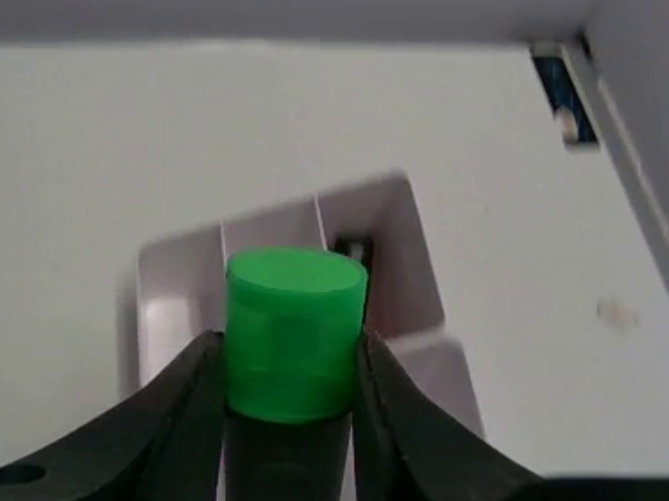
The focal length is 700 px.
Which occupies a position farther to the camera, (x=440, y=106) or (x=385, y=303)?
(x=440, y=106)

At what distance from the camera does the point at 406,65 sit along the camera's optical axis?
0.614 m

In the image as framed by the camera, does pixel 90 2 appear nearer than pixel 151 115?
No

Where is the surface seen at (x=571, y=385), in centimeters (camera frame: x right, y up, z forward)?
(16.4, -9.4, 48.4)

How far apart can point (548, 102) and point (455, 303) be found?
9.09 inches

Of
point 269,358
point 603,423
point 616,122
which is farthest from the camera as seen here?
point 616,122

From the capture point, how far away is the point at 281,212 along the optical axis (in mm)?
390

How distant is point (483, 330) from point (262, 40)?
33.6 cm

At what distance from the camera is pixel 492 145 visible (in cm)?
58.4

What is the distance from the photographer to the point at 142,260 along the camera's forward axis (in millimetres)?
401

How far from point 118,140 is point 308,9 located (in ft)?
0.717

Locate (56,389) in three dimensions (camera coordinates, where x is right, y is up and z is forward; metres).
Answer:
(-0.168, -0.084, 0.416)

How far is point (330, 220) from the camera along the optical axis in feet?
1.338

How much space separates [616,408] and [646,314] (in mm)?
86

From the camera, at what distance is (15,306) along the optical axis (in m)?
0.437

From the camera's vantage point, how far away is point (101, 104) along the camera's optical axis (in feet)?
1.742

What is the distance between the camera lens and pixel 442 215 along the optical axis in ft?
1.764

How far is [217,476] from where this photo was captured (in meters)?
0.110

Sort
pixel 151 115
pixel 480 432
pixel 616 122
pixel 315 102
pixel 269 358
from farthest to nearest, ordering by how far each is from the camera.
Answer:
pixel 616 122, pixel 315 102, pixel 151 115, pixel 480 432, pixel 269 358

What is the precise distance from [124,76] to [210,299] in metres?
0.210

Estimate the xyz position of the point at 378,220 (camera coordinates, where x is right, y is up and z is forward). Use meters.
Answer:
(0.025, 0.017, 0.410)

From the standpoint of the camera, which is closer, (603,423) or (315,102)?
(603,423)

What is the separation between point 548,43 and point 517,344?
0.316 metres
